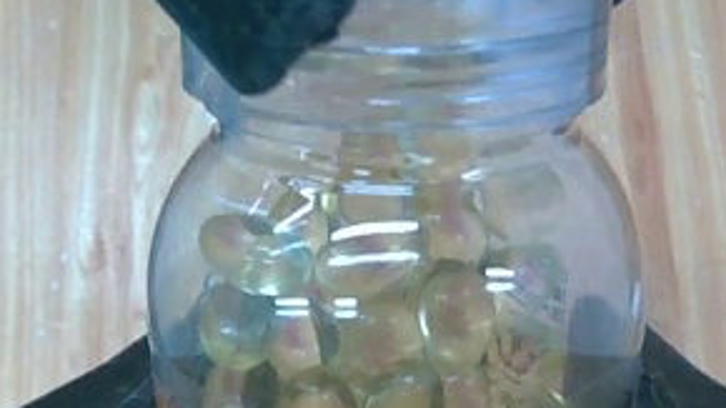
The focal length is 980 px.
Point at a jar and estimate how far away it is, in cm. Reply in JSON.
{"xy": [396, 306], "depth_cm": 8.3}
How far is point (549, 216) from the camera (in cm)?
8.8
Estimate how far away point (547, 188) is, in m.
0.089
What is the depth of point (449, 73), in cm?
8.1
